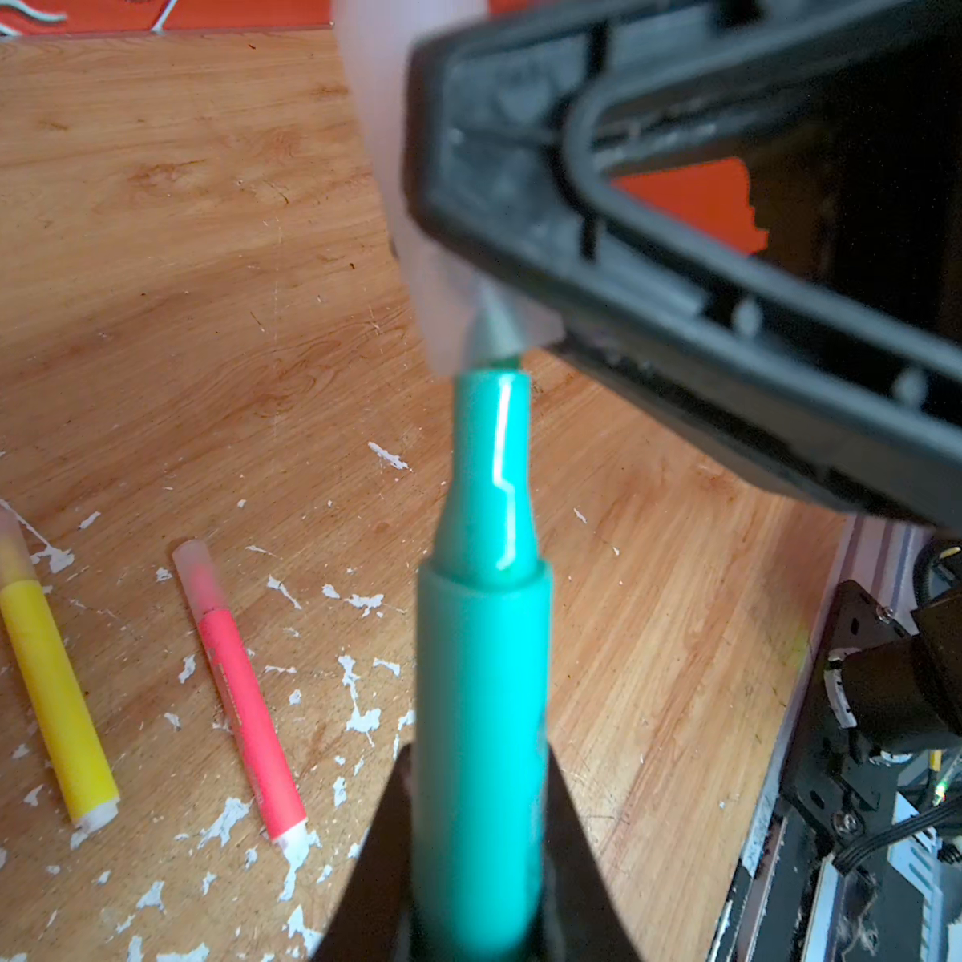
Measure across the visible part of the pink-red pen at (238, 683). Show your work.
Actual size ≈ 13.2 cm
Endpoints: (189, 541), (291, 837)
Apparent size = √((291 - 189)² + (837 - 541)²) = 313 px
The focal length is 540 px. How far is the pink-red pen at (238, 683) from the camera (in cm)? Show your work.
Depth = focal length × actual size / apparent size = 540 × 13.2 / 313 = 22.8 cm
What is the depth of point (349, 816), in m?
0.242
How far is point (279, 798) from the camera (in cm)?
22.6
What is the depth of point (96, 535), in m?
0.261
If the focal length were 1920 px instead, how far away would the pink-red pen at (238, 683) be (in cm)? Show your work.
Depth = focal length × actual size / apparent size = 1920 × 13.2 / 313 = 81.0 cm
